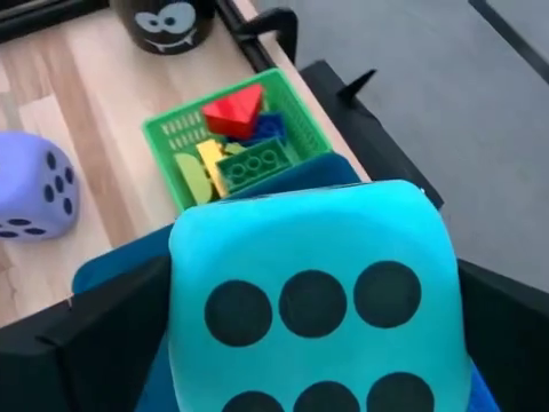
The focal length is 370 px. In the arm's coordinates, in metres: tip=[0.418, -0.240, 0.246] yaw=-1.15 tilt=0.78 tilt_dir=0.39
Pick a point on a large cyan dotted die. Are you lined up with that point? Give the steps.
Large cyan dotted die: at (309, 299)
Spot straight below the gripper: (311, 271)
Error right in the image ~ -0.003 m
Error up in the image ~ -0.011 m
Image right, in the arm's axes = (cos(yaw), sin(yaw)) = (cos(-1.15), sin(-1.15)) = (0.408, -0.913)
Image up, in the arm's axes = (-sin(yaw), cos(yaw)) = (0.913, 0.408)
Move = error right * image right + error up * image up = -0.003 * (0.408, -0.913) + (-0.011) * (0.913, 0.408) = (-0.011, -0.002) m
New position = tip + move = (0.418, -0.240) + (-0.011, -0.002) = (0.407, -0.242) m
Distance to move = sqrt((-0.011)**2 + (-0.002)**2) = 0.011 m
Lined up (within 0.02 m)? 0.011 < 0.02, so yes
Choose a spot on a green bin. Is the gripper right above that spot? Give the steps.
Green bin: at (241, 136)
Spot straight below the gripper: (311, 271)
Error right in the image ~ -0.039 m
Error up in the image ~ 0.192 m
Image right, in the arm's axes = (cos(yaw), sin(yaw)) = (cos(-1.15), sin(-1.15)) = (0.408, -0.913)
Image up, in the arm's axes = (-sin(yaw), cos(yaw)) = (0.913, 0.408)
Move = error right * image right + error up * image up = -0.039 * (0.408, -0.913) + 0.192 * (0.913, 0.408) = (0.159, 0.114) m
New position = tip + move = (0.418, -0.240) + (0.159, 0.114) = (0.577, -0.126) m
Distance to move = sqrt(0.159**2 + 0.114**2) = 0.196 m
Lined up (within 0.02 m)? 0.196 >= 0.02, so no
